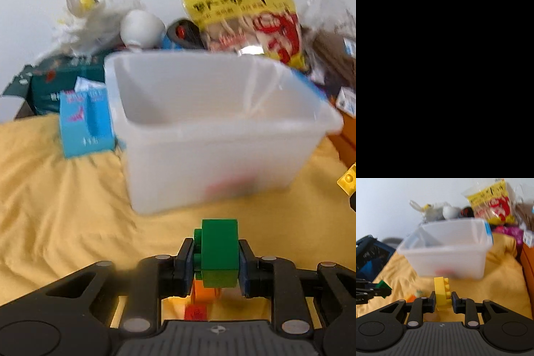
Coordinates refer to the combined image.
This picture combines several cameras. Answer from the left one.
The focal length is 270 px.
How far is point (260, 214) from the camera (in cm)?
34.6
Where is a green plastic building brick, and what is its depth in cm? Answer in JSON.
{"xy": [219, 253], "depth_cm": 13.1}
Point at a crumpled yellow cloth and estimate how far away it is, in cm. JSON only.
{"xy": [45, 203], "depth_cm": 28.6}
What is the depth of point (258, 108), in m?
0.45
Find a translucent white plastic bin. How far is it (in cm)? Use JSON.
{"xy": [216, 145], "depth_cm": 25.9}
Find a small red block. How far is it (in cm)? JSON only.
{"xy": [195, 313], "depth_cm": 21.9}
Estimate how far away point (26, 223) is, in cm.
25.2
